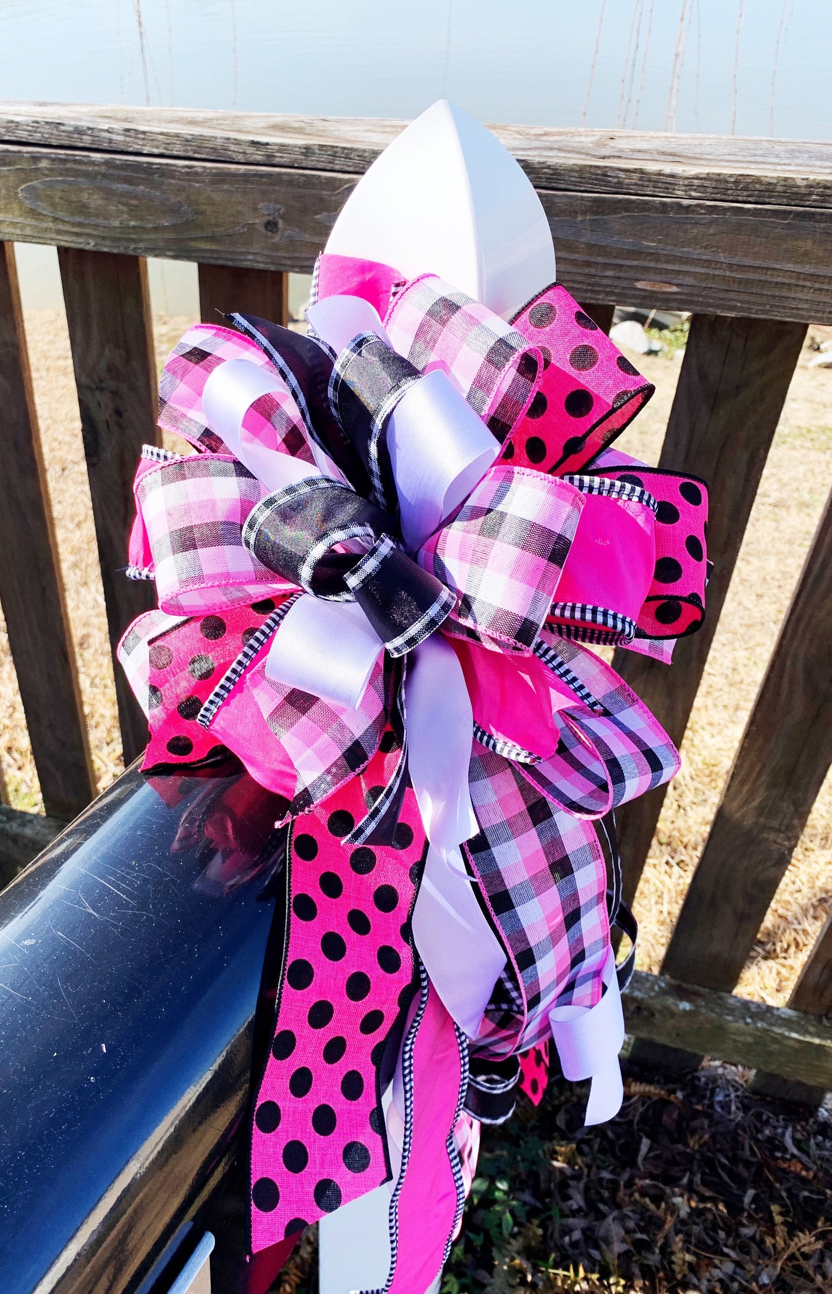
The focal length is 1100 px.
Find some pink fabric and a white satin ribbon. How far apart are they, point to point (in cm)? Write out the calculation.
Pink fabric: at (344, 1035), depth ≈ 60.7 cm
White satin ribbon: at (353, 643), depth ≈ 51.4 cm
Gap in the image plane ≈ 21.6 cm
Depth gap = 60.7 − 51.4 = 9.3 cm
Straight-line distance = √(gap in the image plane² + depth gap²) = √(21.6² + 9.3²) = 23.5 cm
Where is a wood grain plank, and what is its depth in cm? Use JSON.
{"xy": [733, 470], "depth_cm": 98.2}
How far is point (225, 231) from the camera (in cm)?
94.0
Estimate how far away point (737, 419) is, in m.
0.96
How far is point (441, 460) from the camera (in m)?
0.50
